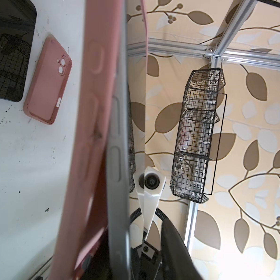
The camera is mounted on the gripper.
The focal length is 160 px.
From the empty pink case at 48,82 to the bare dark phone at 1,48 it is 0.10 m.
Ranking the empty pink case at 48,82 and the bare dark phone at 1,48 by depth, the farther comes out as the empty pink case.
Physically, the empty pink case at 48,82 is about 0.15 m in length.
